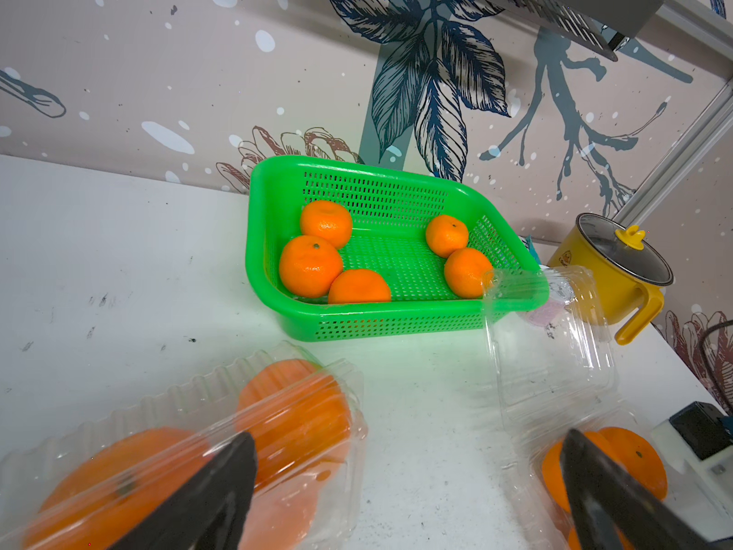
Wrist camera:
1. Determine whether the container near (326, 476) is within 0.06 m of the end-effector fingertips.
No
